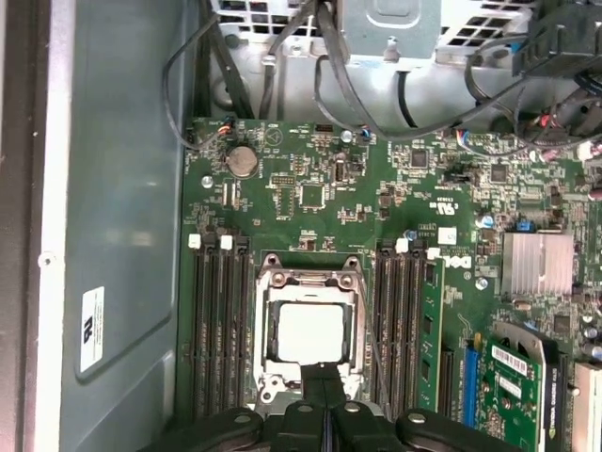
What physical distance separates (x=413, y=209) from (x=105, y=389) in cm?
20.9

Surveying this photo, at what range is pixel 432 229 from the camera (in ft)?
0.858

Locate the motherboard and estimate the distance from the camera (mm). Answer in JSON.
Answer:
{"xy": [320, 198], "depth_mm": 259}

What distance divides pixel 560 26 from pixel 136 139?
21.8 centimetres

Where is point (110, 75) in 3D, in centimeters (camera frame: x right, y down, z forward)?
(-7.5, -6.2, 14.8)

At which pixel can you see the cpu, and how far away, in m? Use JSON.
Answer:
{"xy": [310, 331], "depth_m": 0.250}

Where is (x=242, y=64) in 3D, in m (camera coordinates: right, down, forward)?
(-0.042, -0.121, 0.272)

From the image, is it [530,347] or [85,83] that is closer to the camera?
[85,83]

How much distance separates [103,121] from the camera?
14.6 centimetres

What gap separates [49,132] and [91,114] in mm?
34

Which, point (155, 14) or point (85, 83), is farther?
point (155, 14)

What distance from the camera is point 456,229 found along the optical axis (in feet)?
0.860

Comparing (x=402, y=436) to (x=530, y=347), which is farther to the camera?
(x=530, y=347)

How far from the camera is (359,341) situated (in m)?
0.258

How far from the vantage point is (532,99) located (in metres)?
0.269

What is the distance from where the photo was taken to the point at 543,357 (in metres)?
0.195

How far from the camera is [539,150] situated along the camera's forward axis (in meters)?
0.265

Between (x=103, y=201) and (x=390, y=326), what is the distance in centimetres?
19.4

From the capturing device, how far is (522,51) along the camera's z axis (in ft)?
0.693
